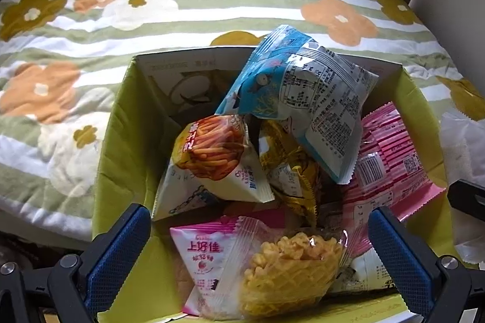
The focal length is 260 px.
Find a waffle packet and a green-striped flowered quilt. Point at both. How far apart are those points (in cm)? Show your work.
Waffle packet: pixel (293, 82), depth ≈ 18.4 cm
Green-striped flowered quilt: pixel (42, 101), depth ≈ 50.5 cm
Difference in the image plane ≈ 61.3 cm
Depth difference = 50.5 − 18.4 = 32.1 cm
Total distance = √(difference in the image plane² + depth difference²) = √(61.3² + 32.1²) = 69.2 cm
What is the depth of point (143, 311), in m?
0.160
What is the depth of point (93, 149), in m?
0.489
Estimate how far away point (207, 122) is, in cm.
23.8
